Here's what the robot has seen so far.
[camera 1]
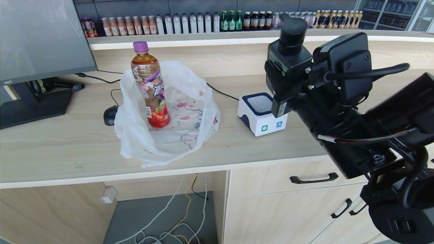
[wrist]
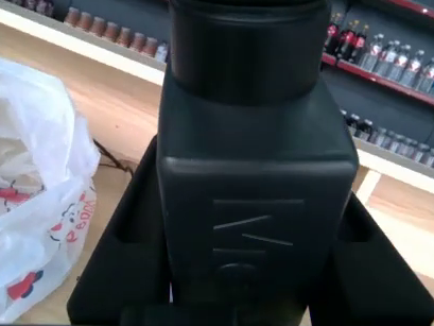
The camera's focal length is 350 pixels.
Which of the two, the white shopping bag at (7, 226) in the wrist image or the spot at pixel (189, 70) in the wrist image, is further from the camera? Of the white shopping bag at (7, 226) in the wrist image and the spot at pixel (189, 70) in the wrist image, the camera is farther from the white shopping bag at (7, 226) in the wrist image.
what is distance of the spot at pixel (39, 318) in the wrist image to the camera Relative to the camera, the spot at pixel (39, 318) in the wrist image sits at a depth of 264 millimetres.
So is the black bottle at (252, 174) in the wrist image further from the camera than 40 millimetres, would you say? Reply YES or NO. YES
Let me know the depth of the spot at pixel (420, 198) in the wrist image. Seen from the camera, the spot at pixel (420, 198) in the wrist image lies at a depth of 537 millimetres.
